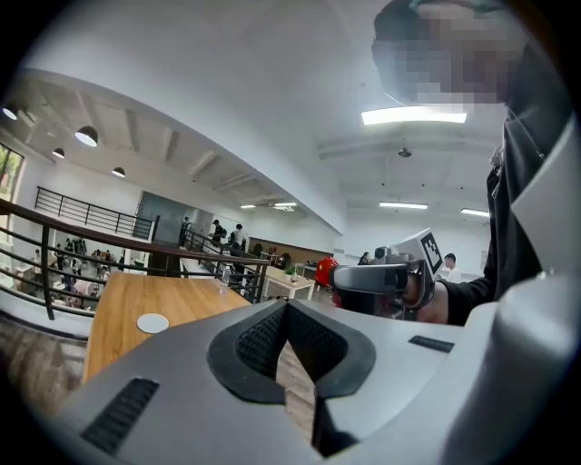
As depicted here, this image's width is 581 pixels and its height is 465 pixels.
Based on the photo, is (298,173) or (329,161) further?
(329,161)

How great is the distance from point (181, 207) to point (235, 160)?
213.04 inches

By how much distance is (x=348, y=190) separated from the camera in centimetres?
353.9

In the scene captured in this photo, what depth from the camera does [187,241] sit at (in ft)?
15.840

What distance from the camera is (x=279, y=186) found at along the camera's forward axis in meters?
1.827

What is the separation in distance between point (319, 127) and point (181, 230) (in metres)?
6.278

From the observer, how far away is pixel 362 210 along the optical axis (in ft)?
13.382

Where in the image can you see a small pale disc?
[152,322]

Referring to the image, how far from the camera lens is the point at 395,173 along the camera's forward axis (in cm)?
241.5

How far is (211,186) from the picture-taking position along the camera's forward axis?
5.599 metres

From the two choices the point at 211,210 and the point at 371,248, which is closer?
the point at 371,248

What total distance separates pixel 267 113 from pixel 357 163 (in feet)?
6.598

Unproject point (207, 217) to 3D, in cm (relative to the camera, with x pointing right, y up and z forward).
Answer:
(-375.5, 73.6, 581.4)

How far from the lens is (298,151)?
2042 mm

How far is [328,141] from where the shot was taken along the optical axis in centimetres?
224.9

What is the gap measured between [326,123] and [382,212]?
3.148m

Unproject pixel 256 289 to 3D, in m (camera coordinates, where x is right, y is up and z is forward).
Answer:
(-0.457, -0.791, 1.844)

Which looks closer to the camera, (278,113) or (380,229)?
(278,113)
